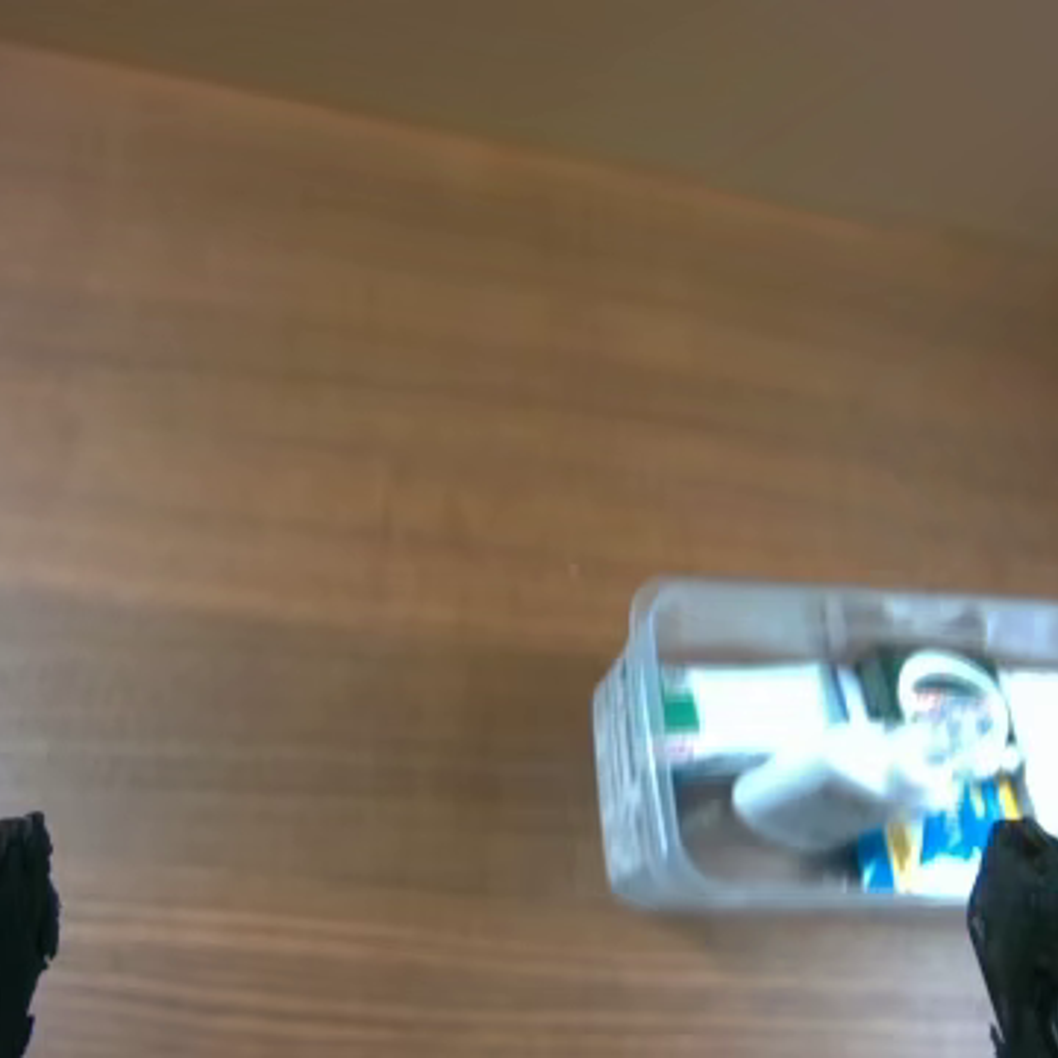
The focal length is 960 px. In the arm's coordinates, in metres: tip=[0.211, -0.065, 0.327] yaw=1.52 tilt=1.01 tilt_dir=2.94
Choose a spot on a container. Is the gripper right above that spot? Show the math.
Container: pixel (671, 856)
Going straight down, the gripper lands at: (319, 1037)
Gap right in the image ≈ 0.124 m
Gap up in the image ≈ 0.061 m
Image right, in the arm's axes = (cos(yaw), sin(yaw)) = (cos(1.52), sin(1.52)) = (0.051, 0.999)
Image up, in the arm's axes = (-sin(yaw), cos(yaw)) = (-0.999, 0.051)
Move = gap right * image right + gap up * image up = 0.124 * (0.051, 0.999) + 0.061 * (-0.999, 0.051) = (-0.055, 0.127) m
Target = tip + move = (0.211, -0.065) + (-0.055, 0.127) = (0.156, 0.062) m
Distance to move = sqrt((-0.055)^2 + 0.127^2) = 0.138 m
Lined up (within 0.02 m)? 0.138 >= 0.02, so no
